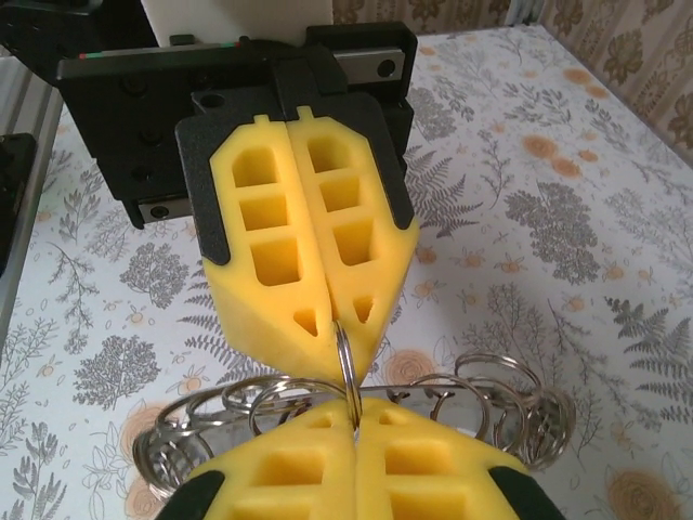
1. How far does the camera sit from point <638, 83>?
Looks like 22.3 inches.
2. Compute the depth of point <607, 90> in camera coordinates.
Approximately 22.4 inches.
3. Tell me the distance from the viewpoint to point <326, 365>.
Its depth is about 3.5 inches.
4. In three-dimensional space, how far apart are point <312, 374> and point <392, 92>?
About 4.0 inches, straight-line.
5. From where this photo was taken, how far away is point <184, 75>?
Somewhere near 4.3 inches.
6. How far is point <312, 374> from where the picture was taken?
The camera is 3.8 inches from point <312, 374>.
